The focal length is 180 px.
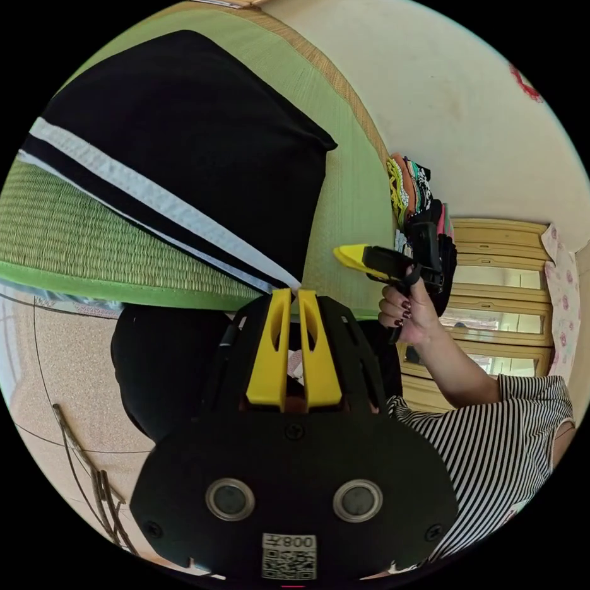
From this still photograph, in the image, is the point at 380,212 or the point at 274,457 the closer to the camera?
the point at 274,457

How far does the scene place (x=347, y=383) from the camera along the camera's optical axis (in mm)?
66

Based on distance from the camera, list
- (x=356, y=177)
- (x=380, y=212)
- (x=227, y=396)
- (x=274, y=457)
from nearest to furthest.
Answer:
(x=274, y=457), (x=227, y=396), (x=356, y=177), (x=380, y=212)

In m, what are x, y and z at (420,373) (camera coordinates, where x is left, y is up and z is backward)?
(-1.183, -0.731, -1.328)

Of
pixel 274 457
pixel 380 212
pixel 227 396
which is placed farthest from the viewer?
pixel 380 212

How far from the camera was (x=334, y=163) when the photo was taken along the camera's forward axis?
13.67 inches

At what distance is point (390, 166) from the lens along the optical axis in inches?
29.46

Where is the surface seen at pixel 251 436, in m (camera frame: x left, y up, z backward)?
(0.014, -0.045, -0.045)

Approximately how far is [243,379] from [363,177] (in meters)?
0.64

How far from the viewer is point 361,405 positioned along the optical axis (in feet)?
0.19

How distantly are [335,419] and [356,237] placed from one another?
1.482ft

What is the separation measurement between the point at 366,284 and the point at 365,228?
165 mm

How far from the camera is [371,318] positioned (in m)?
0.53

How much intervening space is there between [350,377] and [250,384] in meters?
0.04

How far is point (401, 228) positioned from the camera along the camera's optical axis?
35.08 inches

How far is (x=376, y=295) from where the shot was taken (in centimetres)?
54.9

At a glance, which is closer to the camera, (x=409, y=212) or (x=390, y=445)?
(x=390, y=445)

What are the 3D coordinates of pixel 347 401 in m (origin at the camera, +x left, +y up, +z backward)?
(-0.020, -0.041, -0.060)

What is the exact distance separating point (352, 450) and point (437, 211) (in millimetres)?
1457

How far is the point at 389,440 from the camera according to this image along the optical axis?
4.1 cm

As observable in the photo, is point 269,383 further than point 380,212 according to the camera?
No

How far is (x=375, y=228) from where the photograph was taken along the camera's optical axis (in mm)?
560

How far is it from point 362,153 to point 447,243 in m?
0.56
